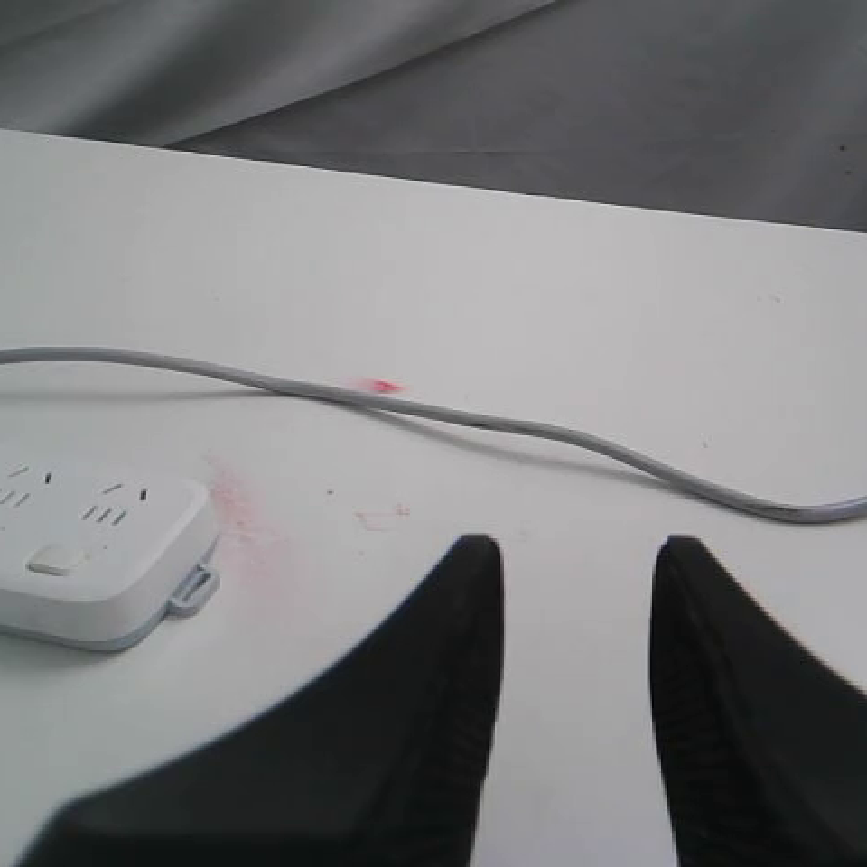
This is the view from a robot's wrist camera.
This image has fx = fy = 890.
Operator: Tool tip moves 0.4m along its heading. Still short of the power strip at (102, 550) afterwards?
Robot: no
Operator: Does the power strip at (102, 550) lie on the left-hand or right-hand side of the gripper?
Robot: left
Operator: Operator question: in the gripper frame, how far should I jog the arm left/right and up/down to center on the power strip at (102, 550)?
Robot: left: 0.164m, down: 0.088m
